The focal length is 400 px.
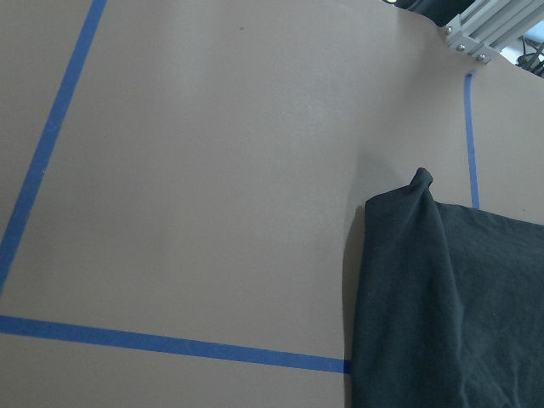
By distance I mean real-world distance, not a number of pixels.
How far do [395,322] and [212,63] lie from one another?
0.886 feet

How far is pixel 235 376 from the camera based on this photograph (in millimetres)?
276

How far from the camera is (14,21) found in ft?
0.97

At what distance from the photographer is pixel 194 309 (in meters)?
0.28

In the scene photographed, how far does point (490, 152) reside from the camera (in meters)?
0.45

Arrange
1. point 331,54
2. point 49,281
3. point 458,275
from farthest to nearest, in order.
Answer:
point 331,54, point 458,275, point 49,281

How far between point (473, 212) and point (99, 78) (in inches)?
14.52

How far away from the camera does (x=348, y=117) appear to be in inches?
15.31

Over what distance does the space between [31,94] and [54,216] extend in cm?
9.3

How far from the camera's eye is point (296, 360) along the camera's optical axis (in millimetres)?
295

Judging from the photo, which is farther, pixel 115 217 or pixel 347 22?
pixel 347 22

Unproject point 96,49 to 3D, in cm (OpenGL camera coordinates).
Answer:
(-13.9, 12.4, -31.2)

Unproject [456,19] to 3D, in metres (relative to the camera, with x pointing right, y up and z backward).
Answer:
(0.219, 0.223, -0.469)

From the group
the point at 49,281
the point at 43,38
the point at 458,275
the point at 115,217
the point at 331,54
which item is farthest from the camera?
the point at 331,54

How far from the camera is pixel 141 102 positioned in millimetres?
313

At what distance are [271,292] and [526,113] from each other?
1.393 feet

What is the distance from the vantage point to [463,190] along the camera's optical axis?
0.42m

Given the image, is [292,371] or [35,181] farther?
[292,371]

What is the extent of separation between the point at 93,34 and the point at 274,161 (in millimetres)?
178

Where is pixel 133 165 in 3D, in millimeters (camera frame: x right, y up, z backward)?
(-104, 31, -295)

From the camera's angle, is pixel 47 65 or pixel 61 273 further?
pixel 47 65

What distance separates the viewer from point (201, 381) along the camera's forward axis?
26.7 centimetres

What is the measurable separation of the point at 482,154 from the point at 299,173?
0.24 m
